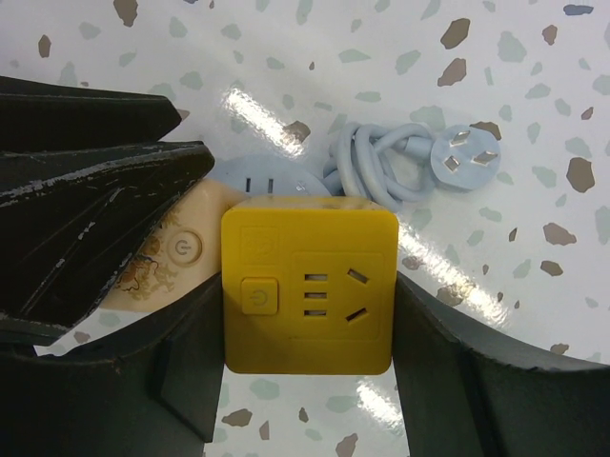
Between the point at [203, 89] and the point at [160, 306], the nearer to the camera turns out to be the point at [160, 306].
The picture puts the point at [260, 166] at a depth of 22 centimetres.
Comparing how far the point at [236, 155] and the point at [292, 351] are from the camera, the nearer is the point at [292, 351].
